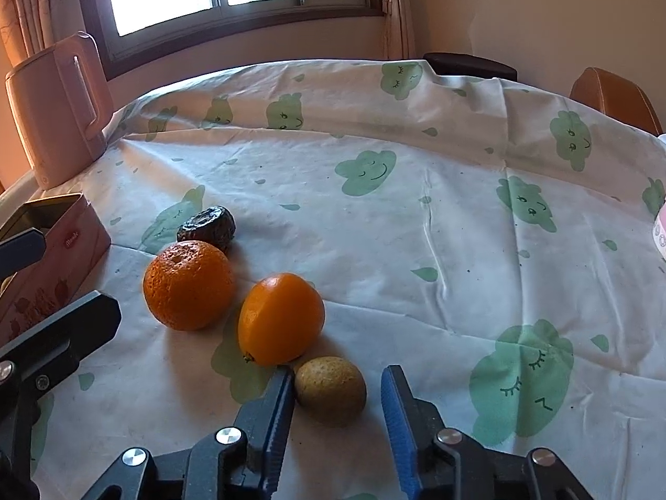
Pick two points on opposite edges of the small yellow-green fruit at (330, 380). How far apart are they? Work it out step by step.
Real size ≈ 2.6 cm
Edge pixels: (330, 356), (330, 426)
Size in pixels = 426 - 356 = 70 px
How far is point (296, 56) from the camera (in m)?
1.33
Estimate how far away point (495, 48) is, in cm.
153.1
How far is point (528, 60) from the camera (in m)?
1.45
